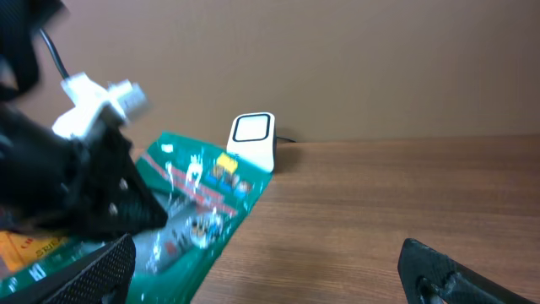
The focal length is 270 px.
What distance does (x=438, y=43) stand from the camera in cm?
49.4

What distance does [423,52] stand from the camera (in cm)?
50.5

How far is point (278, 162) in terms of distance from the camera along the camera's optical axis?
56.4 cm

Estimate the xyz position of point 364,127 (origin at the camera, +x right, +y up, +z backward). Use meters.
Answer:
(0.210, 0.050, -0.595)

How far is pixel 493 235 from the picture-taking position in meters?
0.319

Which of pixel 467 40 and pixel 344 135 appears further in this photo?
pixel 344 135

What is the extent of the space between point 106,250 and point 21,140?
0.123 m

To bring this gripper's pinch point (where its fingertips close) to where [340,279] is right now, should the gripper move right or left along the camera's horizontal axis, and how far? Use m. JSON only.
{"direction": "right", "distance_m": 0.079}

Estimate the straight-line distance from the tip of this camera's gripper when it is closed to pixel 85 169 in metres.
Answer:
0.136

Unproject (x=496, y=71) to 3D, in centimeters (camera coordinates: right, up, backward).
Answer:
(41.6, 14.5, -49.3)

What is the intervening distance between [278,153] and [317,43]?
23.8 cm

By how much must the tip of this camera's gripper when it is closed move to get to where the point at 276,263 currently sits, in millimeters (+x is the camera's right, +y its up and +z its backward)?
(11, -99, -230)

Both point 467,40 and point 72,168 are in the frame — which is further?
point 467,40

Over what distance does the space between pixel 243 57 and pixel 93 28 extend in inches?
14.39

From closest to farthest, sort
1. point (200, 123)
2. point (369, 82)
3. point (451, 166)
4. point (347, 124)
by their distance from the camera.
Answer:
point (451, 166)
point (369, 82)
point (347, 124)
point (200, 123)

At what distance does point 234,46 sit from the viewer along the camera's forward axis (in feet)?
1.896

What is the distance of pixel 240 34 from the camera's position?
563mm

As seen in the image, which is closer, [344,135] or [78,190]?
[78,190]

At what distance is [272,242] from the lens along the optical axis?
359 millimetres

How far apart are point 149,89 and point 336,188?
19.84 inches

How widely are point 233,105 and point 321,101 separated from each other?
0.666 feet

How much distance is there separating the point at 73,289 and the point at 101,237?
14.8cm

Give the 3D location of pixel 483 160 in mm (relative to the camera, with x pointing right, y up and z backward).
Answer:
(370, -17, -464)

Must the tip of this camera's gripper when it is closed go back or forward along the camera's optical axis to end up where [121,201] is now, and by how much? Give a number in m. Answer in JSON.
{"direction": "forward", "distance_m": 0.106}

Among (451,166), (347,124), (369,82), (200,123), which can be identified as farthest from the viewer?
(200,123)

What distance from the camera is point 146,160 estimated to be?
252 millimetres

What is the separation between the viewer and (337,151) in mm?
571
